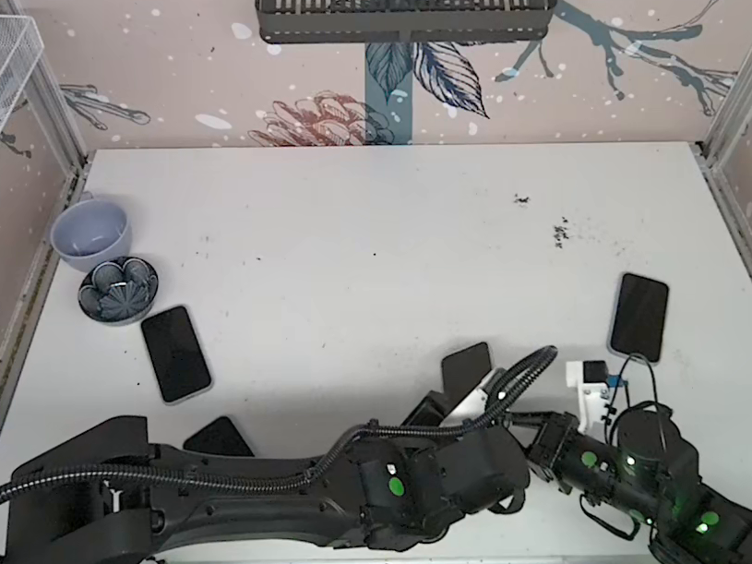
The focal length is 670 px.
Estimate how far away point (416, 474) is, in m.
0.595
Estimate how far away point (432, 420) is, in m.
0.702
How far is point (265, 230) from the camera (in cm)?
113.8
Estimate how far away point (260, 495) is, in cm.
48.5
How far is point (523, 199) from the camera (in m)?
1.177
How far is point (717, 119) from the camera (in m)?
1.239
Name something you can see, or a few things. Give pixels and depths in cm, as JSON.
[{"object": "black phone", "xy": [182, 369], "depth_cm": 95.8}, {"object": "black phone right side", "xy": [638, 321], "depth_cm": 98.8}, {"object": "black phone", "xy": [220, 435], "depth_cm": 89.4}]
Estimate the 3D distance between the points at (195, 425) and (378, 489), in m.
0.433
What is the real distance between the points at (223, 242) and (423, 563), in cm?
57.2
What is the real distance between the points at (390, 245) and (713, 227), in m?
0.554
